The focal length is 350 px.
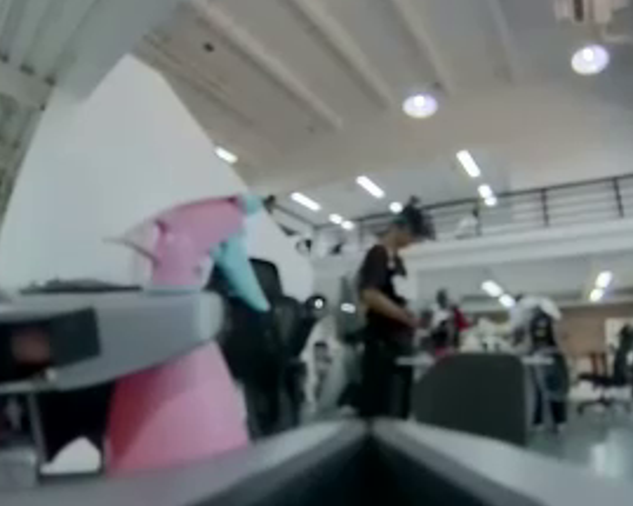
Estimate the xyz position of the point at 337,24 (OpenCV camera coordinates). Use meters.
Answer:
(0.273, -3.960, 5.515)

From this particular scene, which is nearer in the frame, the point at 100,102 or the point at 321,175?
the point at 100,102

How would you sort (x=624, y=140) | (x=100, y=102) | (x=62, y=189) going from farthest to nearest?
(x=624, y=140)
(x=100, y=102)
(x=62, y=189)

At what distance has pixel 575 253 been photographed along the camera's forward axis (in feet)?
15.225

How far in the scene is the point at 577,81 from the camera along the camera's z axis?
4920 mm

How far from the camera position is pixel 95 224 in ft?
9.334

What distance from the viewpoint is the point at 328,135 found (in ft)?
26.842

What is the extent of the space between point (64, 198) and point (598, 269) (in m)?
7.583

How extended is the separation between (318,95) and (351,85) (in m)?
0.764

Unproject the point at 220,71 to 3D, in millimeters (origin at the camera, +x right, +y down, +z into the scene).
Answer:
(-2009, -3613, 6666)

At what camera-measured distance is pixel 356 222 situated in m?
7.870

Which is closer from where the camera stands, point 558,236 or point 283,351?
point 283,351

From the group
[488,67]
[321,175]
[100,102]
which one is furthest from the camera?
[321,175]

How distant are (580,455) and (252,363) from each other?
2.400 meters

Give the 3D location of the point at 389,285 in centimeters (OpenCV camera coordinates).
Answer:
(36.4, 16.6, 173.8)

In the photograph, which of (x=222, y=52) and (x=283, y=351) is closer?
(x=283, y=351)

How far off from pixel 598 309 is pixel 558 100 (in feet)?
13.453

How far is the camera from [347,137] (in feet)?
25.707

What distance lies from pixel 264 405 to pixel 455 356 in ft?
2.530

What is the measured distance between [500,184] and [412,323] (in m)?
5.852

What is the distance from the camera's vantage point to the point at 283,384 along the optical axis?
1.409 metres

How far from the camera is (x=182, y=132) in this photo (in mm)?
3948

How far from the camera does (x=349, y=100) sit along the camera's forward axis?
287.34 inches
